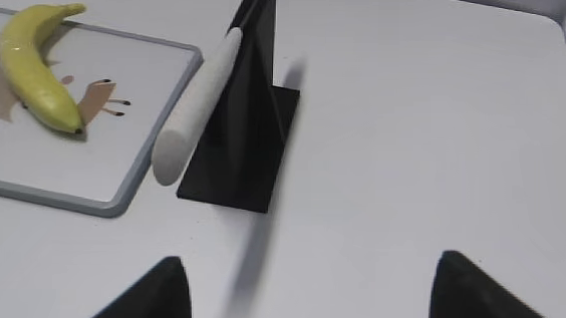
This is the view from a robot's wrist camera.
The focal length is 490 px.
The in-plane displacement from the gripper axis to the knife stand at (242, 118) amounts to 5.1 cm left and 3.5 cm down.
